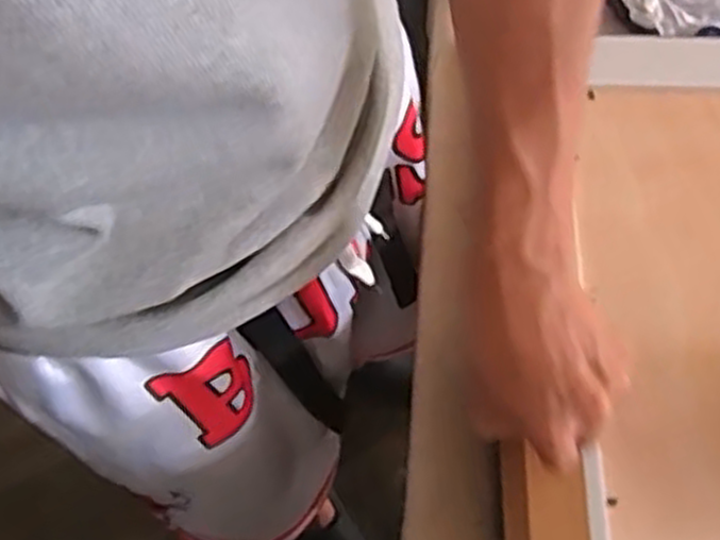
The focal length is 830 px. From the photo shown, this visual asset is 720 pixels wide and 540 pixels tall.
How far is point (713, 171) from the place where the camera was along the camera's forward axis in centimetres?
54.8

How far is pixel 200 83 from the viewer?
0.28 m

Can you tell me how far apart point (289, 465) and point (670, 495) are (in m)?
0.29

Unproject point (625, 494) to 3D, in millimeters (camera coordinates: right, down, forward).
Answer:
(151, 126, 454)

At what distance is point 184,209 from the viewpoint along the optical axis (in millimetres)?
365

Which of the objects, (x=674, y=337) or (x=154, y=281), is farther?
(x=674, y=337)

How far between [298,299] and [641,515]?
0.754 feet

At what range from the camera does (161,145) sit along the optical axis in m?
0.31

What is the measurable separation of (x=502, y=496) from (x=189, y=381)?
18.5 centimetres

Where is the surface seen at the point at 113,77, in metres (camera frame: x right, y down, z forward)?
(-0.073, -0.058, 0.256)

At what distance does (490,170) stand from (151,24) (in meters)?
0.19

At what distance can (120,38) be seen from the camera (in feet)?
0.79

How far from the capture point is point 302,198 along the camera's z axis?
0.41 m

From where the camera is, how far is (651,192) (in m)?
0.55

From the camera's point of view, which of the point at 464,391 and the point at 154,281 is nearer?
the point at 154,281

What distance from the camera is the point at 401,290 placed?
620 mm

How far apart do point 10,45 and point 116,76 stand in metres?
0.04

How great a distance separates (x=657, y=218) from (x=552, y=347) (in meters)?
0.19

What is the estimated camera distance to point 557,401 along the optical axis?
1.272 feet

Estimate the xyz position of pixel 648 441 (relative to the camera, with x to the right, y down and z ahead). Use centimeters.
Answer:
(16.9, 10.0, 46.9)
